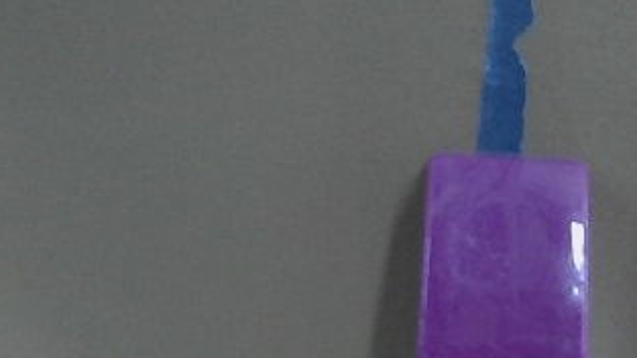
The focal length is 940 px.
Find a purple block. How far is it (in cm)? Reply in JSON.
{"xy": [503, 318], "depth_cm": 17.6}
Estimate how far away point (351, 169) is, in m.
0.205
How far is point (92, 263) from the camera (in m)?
0.208
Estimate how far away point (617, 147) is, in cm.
20.2
